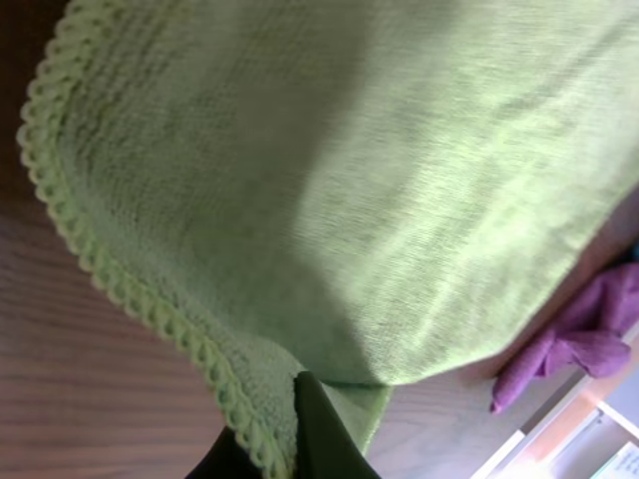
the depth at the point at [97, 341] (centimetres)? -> 10.8
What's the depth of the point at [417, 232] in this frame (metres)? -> 0.170
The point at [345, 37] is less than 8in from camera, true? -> yes
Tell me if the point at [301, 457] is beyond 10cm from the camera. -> no
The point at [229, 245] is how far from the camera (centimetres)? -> 11.9
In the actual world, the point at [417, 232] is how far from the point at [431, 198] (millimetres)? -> 14
